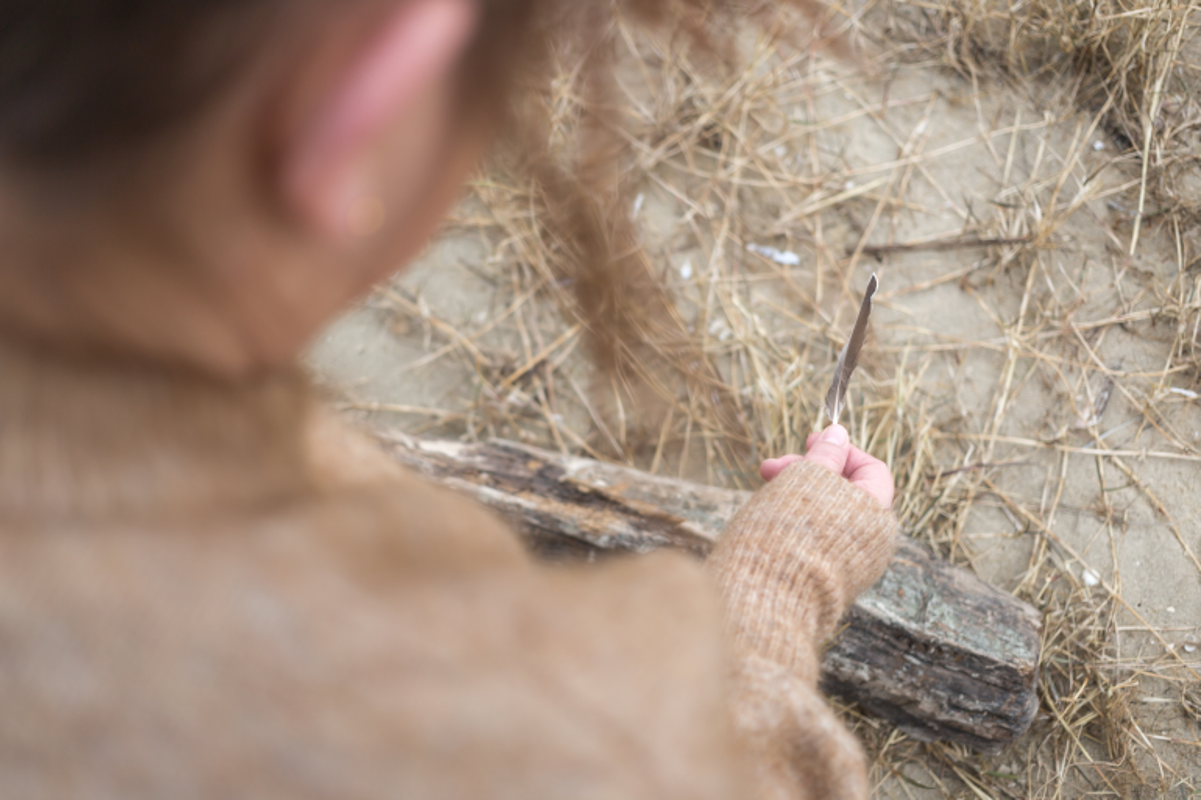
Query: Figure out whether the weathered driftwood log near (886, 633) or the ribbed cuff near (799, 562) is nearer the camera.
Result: the ribbed cuff
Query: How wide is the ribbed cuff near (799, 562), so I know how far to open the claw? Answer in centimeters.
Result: approximately 8.7 cm
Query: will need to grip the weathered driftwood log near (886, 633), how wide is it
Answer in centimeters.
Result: approximately 14.8 cm
